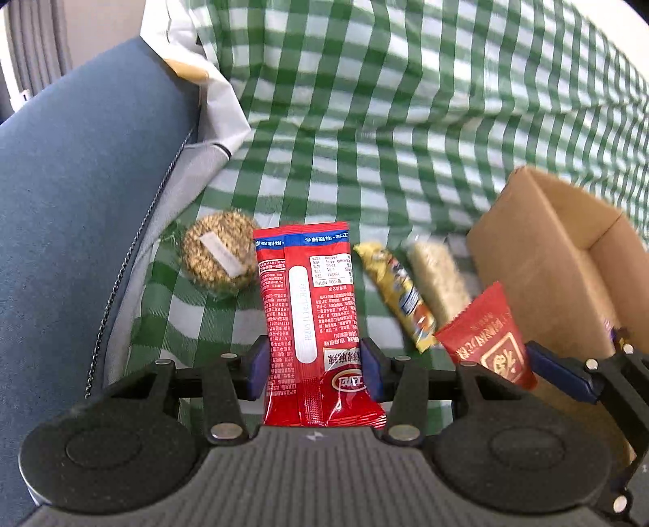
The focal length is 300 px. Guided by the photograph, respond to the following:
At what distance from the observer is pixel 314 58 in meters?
0.354

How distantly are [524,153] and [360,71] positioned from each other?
359 millimetres

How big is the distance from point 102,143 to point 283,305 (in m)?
0.192

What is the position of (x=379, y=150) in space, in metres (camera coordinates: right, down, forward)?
(0.096, -0.184, 0.426)

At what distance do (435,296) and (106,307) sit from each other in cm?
29.6

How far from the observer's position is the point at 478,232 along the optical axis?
32.7cm

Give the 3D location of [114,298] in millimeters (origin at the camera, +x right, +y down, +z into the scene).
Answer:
(-170, 23, 212)

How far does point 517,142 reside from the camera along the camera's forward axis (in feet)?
1.467

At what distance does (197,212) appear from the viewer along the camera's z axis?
30.5cm

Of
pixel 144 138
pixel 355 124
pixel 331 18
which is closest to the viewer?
pixel 144 138

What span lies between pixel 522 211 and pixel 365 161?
0.233 m

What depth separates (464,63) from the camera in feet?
1.177

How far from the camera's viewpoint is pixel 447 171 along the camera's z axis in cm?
43.0

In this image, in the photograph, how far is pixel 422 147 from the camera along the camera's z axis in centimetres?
44.8

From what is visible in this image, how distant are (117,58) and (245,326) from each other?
0.312m

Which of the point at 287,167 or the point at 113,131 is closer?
the point at 113,131

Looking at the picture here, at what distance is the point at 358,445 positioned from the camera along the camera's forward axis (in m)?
0.056

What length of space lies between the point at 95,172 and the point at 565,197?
1.600 feet

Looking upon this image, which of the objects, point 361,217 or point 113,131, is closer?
point 113,131

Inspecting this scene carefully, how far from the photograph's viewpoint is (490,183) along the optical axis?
17.28 inches

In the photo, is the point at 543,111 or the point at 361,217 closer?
the point at 361,217

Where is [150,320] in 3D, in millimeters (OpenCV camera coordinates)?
(-130, 38, 208)

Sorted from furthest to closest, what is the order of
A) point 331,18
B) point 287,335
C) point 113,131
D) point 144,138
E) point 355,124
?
point 355,124 → point 331,18 → point 144,138 → point 113,131 → point 287,335
